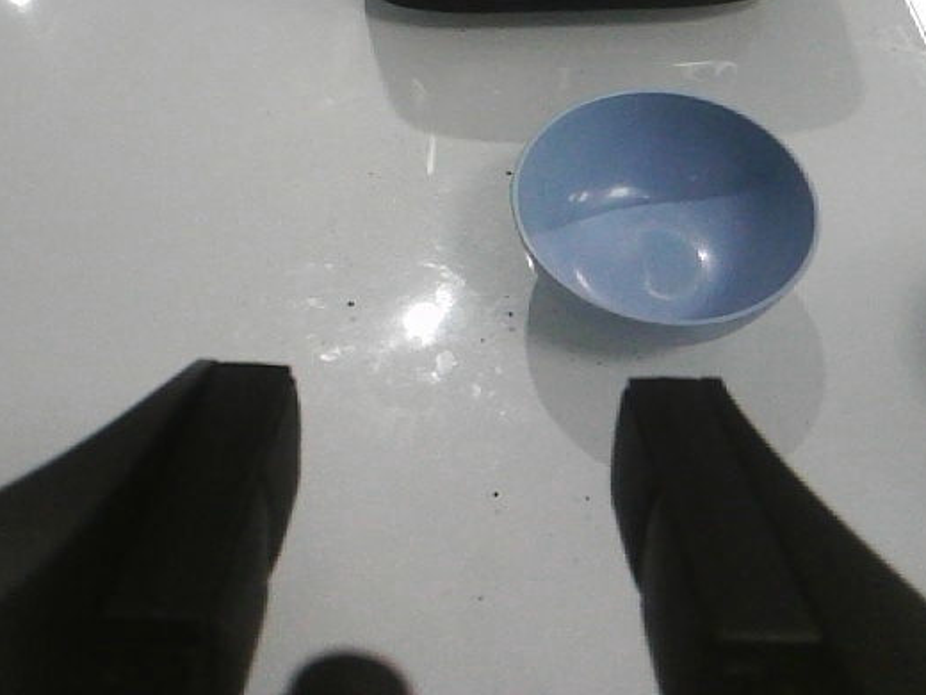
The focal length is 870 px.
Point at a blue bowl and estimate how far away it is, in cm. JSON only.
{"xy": [663, 205], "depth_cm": 45.1}
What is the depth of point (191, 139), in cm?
49.7
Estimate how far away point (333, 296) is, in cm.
43.0
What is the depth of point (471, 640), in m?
0.336
